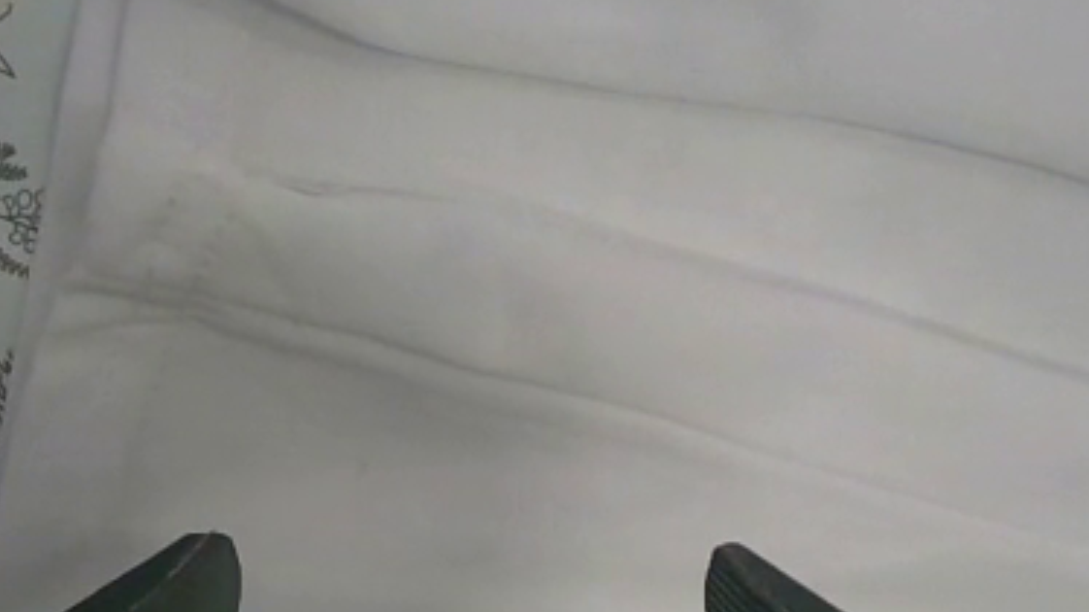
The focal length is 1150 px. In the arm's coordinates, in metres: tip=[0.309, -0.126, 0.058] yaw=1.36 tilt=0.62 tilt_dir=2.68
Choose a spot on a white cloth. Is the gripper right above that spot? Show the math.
White cloth: pixel (484, 333)
Where the gripper would land: (419, 466)
Offset right in the image: about 0.011 m
Offset up in the image: about 0.022 m
Image right, in the arm's axes = (cos(yaw), sin(yaw)) = (cos(1.36), sin(1.36)) = (0.209, 0.978)
Image up, in the arm's axes = (-sin(yaw), cos(yaw)) = (-0.978, 0.209)
Move = offset right * image right + offset up * image up = 0.011 * (0.209, 0.978) + 0.022 * (-0.978, 0.209) = (-0.019, 0.015) m
New position = tip + move = (0.309, -0.126) + (-0.019, 0.015) = (0.290, -0.111) m
Length of the move = sqrt((-0.019)^2 + 0.015^2) = 0.024 m
Lined up (within 0.02 m)? 0.024 >= 0.02, so no
